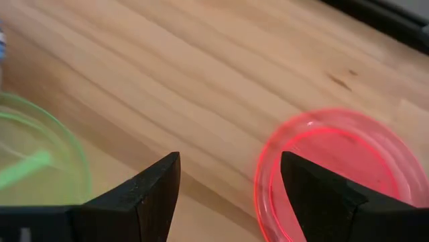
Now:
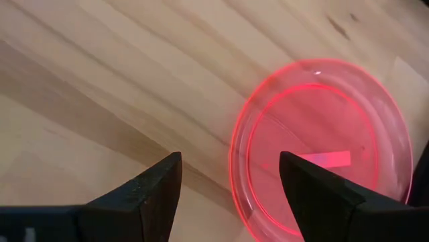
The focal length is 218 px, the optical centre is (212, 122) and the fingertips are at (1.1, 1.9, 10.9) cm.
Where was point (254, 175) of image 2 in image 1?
[278, 207]
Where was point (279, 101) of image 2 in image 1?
[293, 144]
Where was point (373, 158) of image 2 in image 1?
[390, 190]
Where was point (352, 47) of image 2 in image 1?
[354, 96]
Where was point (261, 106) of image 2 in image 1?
[278, 149]
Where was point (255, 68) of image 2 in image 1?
[269, 119]
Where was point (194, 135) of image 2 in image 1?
[226, 174]
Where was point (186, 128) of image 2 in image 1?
[220, 169]
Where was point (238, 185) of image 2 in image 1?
[263, 214]
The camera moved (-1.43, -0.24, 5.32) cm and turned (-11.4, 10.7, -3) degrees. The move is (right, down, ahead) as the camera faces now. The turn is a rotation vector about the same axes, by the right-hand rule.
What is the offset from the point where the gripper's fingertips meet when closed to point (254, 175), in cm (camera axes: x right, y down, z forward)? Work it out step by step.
Match in image 1: (278, 207)
Lens distortion: small
Corrected for the turn = (278, 207) rotated by (11.4, -10.7, 3) degrees = (230, 160)
Disparity in x = 230 - 254 = -24 px
Pixels from centre = 230 - 212 = 18 px
Depth = (focal length * move right - pixels from centre * move ahead) / disparity = (218 * (-1.43) - 18 * 5.32) / (-24) = (-311.74 - 95.76) / (-24) = -407.5 / (-24) = 17.0 cm
Right of the camera = (x - centre x) * depth / focal length = (254 - 212) * 17.0 / 218 = 3.3 cm
Down from the camera = (y - centre y) * depth / focal length = (175 - 122) * 17.0 / 218 = 4.1 cm
From the fingertips = (right, down, depth) - fingertips = (3.3, 4.1, 17.0) - (1.1, 1.9, 10.9) = (2.2, 2.2, 6.1) cm
Is that point where the fingertips would close? no
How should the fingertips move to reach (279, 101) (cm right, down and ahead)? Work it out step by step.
Match in image 1: (293, 144)
Lens distortion: small
Corrected for the turn = (293, 144) rotated by (11.4, -10.7, 3) degrees = (249, 103)
Disparity in x = 249 - 279 = -30 px
Pixels from centre = 249 - 212 = 37 px
Depth = (focal length * move right - pixels from centre * move ahead) / disparity = (218 * (-1.43) - 37 * 5.32) / (-30) = (-311.74 - 196.84) / (-30) = -508.58 / (-30) = 17.0 cm
Right of the camera = (x - centre x) * depth / focal length = (279 - 212) * 17.0 / 218 = 5.2 cm
Down from the camera = (y - centre y) * depth / focal length = (101 - 122) * 17.0 / 218 = -1.6 cm
From the fingertips = (right, down, depth) - fingertips = (5.2, -1.6, 17.0) - (1.1, 1.9, 10.9) = (4.1, -3.5, 6.1) cm
Is that point where the fingertips would close? no
